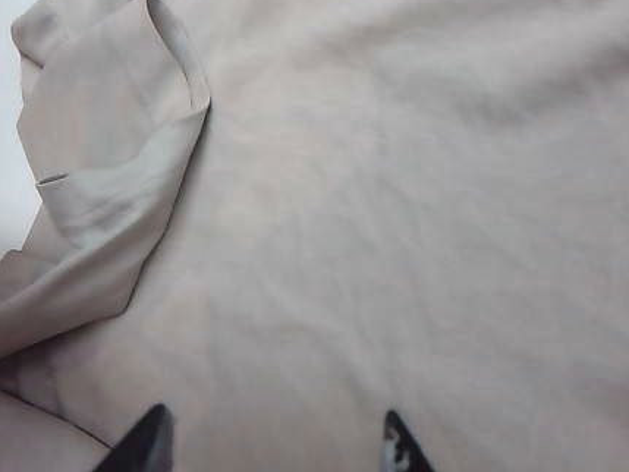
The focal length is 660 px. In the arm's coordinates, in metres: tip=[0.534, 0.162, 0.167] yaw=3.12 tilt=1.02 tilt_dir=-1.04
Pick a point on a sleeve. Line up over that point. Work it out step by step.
Sleeve: pixel (113, 82)
Spot straight below the gripper: (580, 393)
Gap right in the picture: about -0.191 m
Gap up in the picture: about 0.124 m
Picture right, in the arm's axes = (cos(yaw), sin(yaw)) = (cos(3.12), sin(3.12)) = (-1.000, 0.022)
Picture up, in the arm's axes = (-sin(yaw), cos(yaw)) = (-0.022, -1.000)
Move = gap right * picture right + gap up * picture up = -0.191 * (-1.000, 0.022) + 0.124 * (-0.022, -1.000) = (0.188, -0.128) m
Target = tip + move = (0.534, 0.162) + (0.188, -0.128) = (0.722, 0.034) m
Length of the move = sqrt(0.188^2 + (-0.128)^2) = 0.227 m
Lined up to begin with (within 0.02 m)? 0.227 >= 0.02, so no
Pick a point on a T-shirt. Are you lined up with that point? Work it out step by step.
T-shirt: pixel (422, 141)
Spot straight below the gripper: (580, 393)
Gap right in the picture: about -0.046 m
Gap up in the picture: about 0.078 m
Picture right, in the arm's axes = (cos(yaw), sin(yaw)) = (cos(3.12), sin(3.12)) = (-1.000, 0.022)
Picture up, in the arm's axes = (-sin(yaw), cos(yaw)) = (-0.022, -1.000)
Move = gap right * picture right + gap up * picture up = -0.046 * (-1.000, 0.022) + 0.078 * (-0.022, -1.000) = (0.044, -0.079) m
Target = tip + move = (0.534, 0.162) + (0.044, -0.079) = (0.578, 0.083) m
Length of the move = sqrt(0.044^2 + (-0.079)^2) = 0.090 m
Lined up (within 0.02 m)? 0.090 >= 0.02, so no
